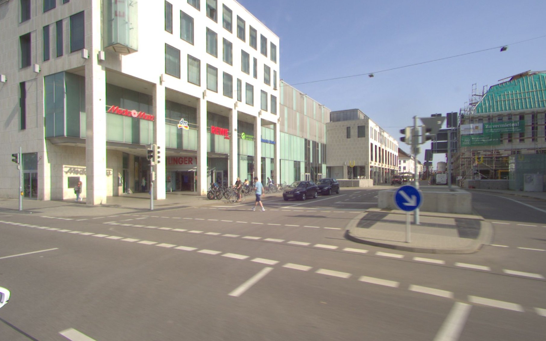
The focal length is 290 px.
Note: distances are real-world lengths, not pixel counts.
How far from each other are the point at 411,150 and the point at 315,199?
46.1 ft

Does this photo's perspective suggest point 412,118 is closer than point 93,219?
Yes

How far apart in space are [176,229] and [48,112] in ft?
64.6

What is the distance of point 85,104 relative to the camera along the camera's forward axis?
22413mm

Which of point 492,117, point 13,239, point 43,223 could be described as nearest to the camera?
point 13,239

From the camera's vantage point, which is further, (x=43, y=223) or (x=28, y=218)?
(x=28, y=218)

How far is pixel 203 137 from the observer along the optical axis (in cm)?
2889

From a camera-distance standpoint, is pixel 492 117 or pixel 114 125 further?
pixel 492 117

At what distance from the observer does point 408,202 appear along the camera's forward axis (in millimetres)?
6718

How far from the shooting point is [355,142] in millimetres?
66321

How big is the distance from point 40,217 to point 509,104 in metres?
68.6

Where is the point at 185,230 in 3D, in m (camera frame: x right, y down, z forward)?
(-2.75, 1.83, 9.21)

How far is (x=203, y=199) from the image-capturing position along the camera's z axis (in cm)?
2478

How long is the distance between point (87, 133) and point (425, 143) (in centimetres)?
2048

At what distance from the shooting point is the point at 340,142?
68.0 metres

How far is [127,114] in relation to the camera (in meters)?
22.0

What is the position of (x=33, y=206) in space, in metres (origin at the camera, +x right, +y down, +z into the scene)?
(-15.28, 2.21, 18.56)

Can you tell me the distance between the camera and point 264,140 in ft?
129

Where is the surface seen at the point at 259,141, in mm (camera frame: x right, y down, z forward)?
(-1758, -3532, 37859)

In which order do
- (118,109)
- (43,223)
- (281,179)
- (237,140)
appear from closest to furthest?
(43,223)
(118,109)
(237,140)
(281,179)

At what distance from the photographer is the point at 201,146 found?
28.7 meters

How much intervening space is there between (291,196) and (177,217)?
10.3m

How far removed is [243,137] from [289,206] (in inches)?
732
